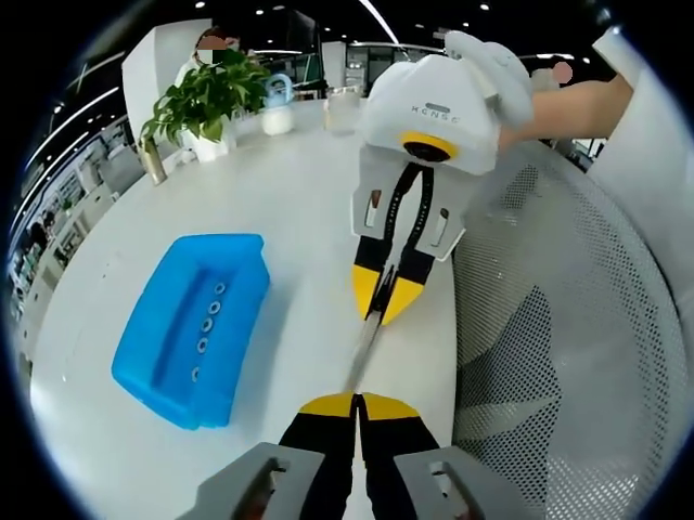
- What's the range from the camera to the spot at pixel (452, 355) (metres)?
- 0.178 metres from the camera.
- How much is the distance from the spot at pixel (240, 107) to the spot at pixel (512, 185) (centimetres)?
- approx 63.0 centimetres
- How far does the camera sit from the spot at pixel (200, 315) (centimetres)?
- Depth: 19.3 centimetres.
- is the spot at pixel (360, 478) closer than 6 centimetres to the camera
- No
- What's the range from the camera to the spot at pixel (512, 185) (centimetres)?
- I'd say 20.9 centimetres.
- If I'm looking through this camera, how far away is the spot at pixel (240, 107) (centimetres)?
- Around 40.2 centimetres.
